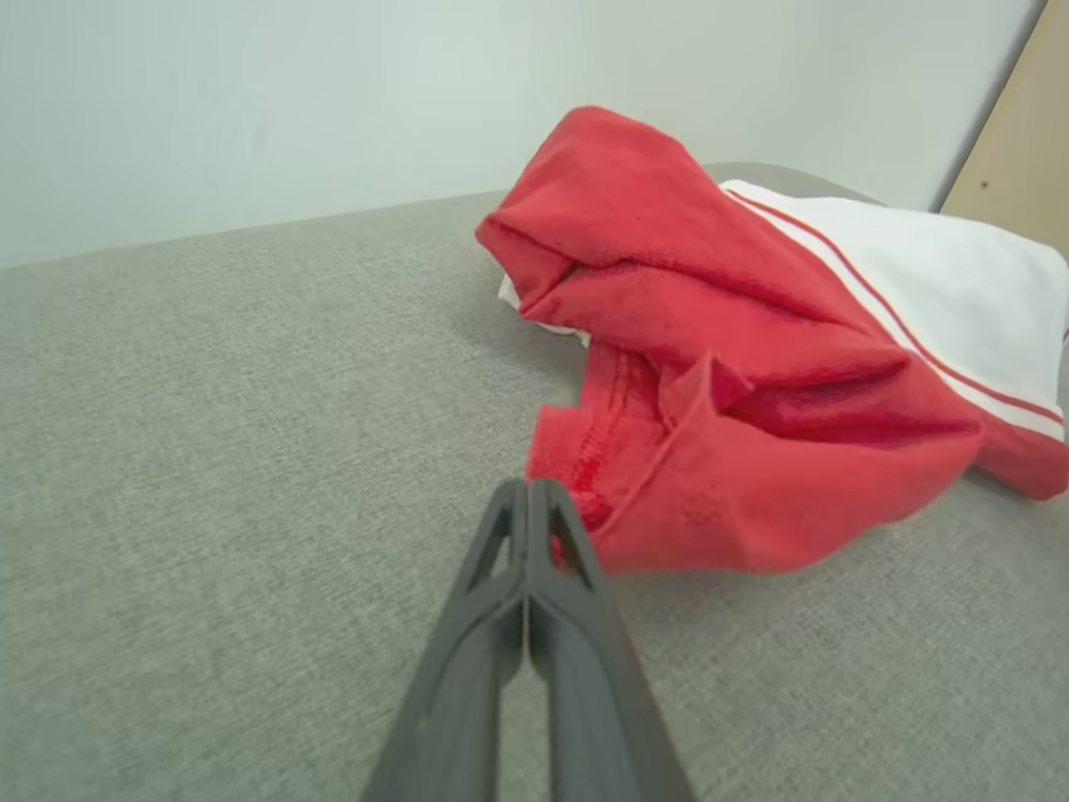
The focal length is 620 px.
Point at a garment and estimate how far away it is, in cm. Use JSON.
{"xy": [829, 332], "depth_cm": 18.0}
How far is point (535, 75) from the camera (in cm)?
55.0
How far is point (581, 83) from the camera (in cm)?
58.2
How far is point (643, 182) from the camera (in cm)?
19.8
